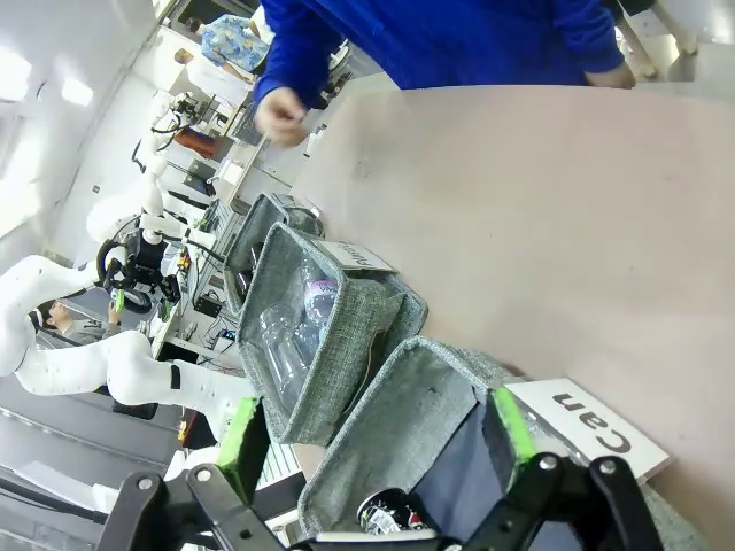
Is the basket at 389,425 farther from the camera than the surface at 95,162, or is it the other way around? surface at 95,162
Find which of the surface at 718,227 and the surface at 44,455 lies farther from the camera. surface at 44,455
Between the surface at 329,505 and the surface at 56,125, which is nearer the lens? surface at 329,505
Camera distance of the surface at 85,115? I need it in meters. Number only. 3.60
Depth to the surface at 555,346, please. I need it in meters. Number only. 0.32
Please compute the straight-line distance between the basket at 389,425 and the surface at 56,125. I need it in meters. Number only. 4.36
